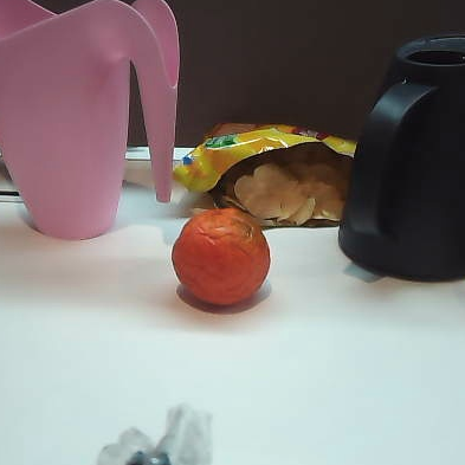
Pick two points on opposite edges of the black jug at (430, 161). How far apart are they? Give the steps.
Physical size ≈ 20.3 cm
Endpoints: (416, 278), (447, 35)
Size in pixels = √((447 − 416)² + (278 − 35)²) = 245 px
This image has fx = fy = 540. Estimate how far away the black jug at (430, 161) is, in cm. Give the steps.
Depth = focal length × physical size ÷ size in pixels = 540 × 20.3 ÷ 245 = 44.7 cm
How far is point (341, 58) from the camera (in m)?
0.628
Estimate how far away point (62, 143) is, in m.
0.461
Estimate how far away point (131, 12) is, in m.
0.387
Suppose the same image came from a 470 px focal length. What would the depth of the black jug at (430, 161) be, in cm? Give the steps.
Depth = focal length × physical size ÷ size in pixels = 470 × 20.3 ÷ 245 = 38.9 cm
